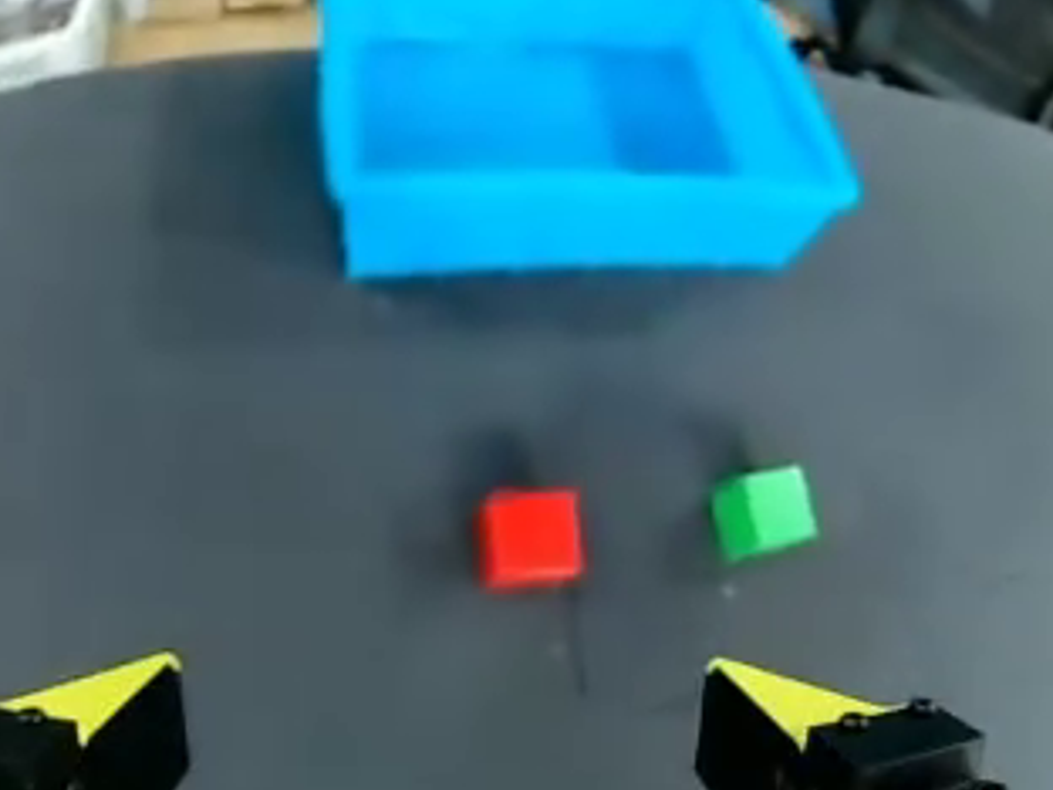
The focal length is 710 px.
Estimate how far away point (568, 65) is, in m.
0.36
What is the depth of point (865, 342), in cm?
32.6
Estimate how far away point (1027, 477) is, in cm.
31.3
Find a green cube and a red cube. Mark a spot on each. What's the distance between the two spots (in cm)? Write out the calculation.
Green cube: at (761, 511), depth ≈ 25.7 cm
Red cube: at (528, 528), depth ≈ 24.4 cm
Gap across the image ≈ 9.5 cm
Depth gap = 25.7 - 24.4 = 1.3 cm
Total distance = sqrt(gap across the image^2 + depth gap^2) = sqrt(9.5^2 + 1.3^2) = 9.6 cm
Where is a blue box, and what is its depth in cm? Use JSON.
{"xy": [541, 102], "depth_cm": 35.0}
